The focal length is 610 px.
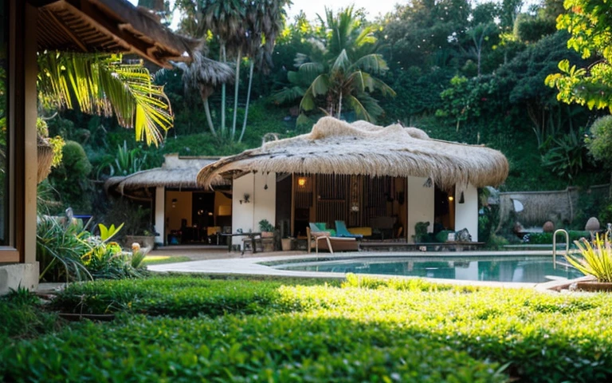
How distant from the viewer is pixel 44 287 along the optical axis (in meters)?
6.00

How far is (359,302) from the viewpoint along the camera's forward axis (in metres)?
4.32

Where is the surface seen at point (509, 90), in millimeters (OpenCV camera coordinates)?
(8610, -4263, 26000)

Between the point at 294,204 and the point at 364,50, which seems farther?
the point at 364,50

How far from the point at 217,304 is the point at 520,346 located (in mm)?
2134

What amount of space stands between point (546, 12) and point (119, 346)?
28.3 m

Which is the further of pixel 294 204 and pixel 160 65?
pixel 294 204

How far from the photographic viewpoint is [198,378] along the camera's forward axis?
2.26 m

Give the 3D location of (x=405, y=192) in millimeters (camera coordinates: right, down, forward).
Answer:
(2841, 34, 17609)

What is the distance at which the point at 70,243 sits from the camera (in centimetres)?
705

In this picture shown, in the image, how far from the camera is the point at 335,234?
52.1 feet

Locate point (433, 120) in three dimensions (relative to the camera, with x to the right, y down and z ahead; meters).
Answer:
(5.90, -3.25, 28.38)

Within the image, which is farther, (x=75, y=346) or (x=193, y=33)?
(x=193, y=33)

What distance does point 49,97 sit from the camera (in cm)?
669

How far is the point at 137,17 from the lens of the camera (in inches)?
189

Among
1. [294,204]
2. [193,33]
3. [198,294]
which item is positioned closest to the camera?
[198,294]

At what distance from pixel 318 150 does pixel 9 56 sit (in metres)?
11.0

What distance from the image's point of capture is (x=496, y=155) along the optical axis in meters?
16.8

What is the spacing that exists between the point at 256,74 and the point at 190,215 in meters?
9.87

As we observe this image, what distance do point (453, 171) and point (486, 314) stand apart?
11.5 meters

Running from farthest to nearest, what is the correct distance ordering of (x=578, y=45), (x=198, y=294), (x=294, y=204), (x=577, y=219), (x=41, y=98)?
(x=577, y=219) > (x=294, y=204) > (x=41, y=98) > (x=578, y=45) > (x=198, y=294)

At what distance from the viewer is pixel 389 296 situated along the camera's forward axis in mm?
4777

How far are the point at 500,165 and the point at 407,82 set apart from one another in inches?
556
